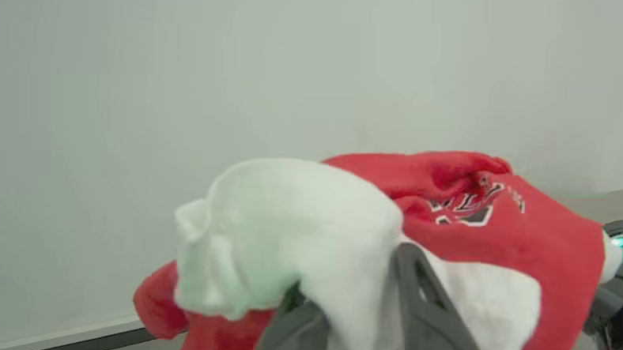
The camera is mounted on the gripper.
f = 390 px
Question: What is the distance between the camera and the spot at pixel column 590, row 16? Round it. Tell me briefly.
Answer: Around 89 cm.

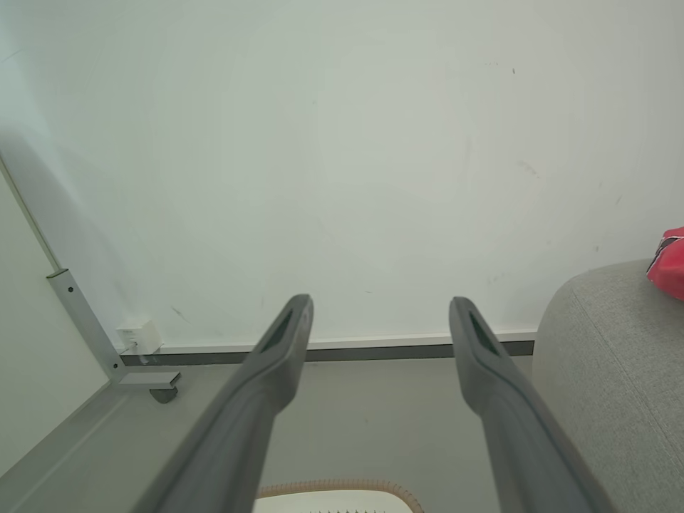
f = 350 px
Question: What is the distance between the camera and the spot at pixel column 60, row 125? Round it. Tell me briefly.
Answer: Around 85 cm.

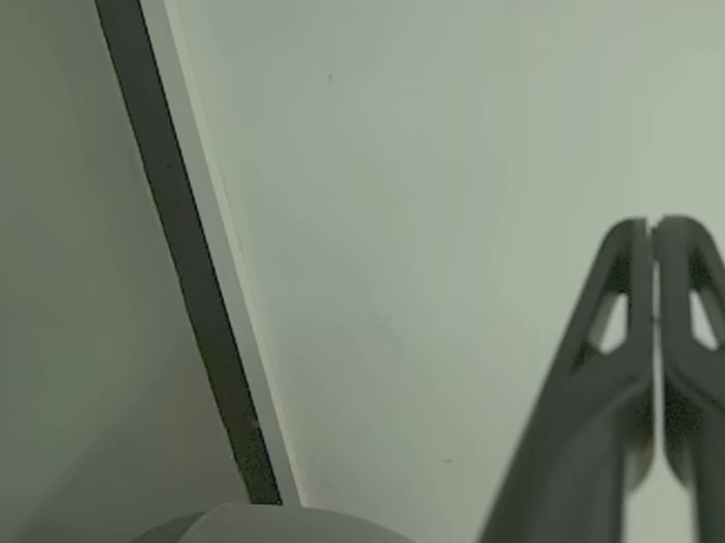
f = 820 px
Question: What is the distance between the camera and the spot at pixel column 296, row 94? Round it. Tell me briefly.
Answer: Around 79 cm.

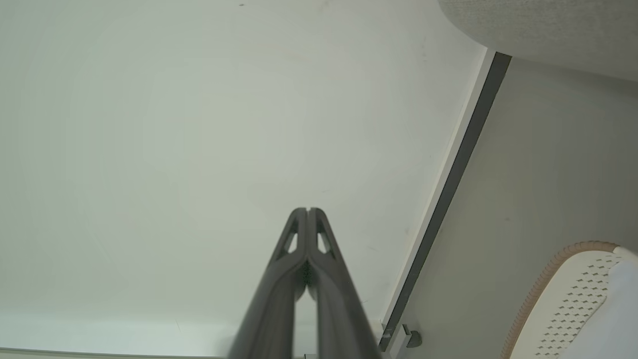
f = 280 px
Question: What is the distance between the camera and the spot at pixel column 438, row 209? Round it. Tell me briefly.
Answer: Around 82 cm.

